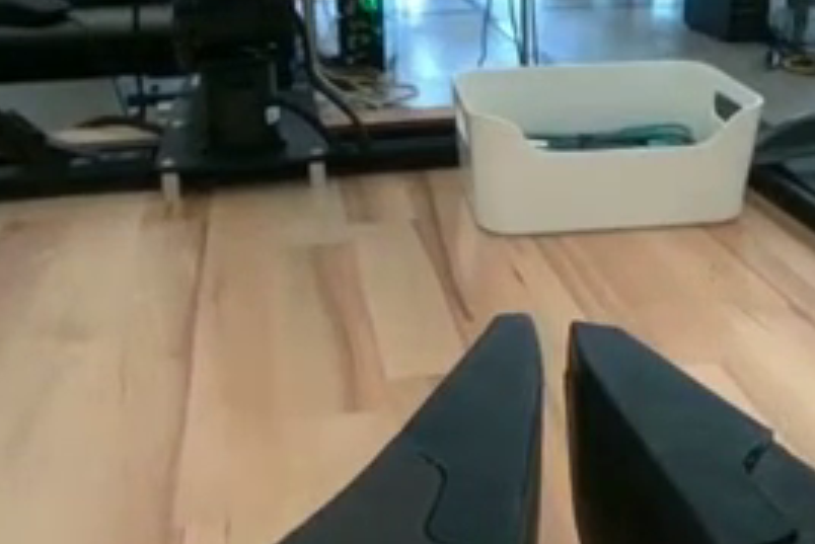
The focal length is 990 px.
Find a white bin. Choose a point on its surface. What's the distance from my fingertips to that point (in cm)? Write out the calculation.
Where the fingertips would meet: pixel (563, 350), depth ~ 10.9 cm
White bin: pixel (652, 186), depth ~ 64.0 cm
Forward = object depth - fingertip depth = 64.0 - 10.9 = 53.1 cm
Right of the fingertips ~ 10.9 cm
Down from the fingertips ~ -1.5 cm
Total distance = sqrt(forward**2 + right**2 + down**2) = sqrt(53.1**2 + 10.9**2 + (-1.5)**2) = 54.2 cm
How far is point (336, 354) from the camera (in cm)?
50.3
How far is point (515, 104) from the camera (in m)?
0.734
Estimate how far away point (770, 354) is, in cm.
50.0
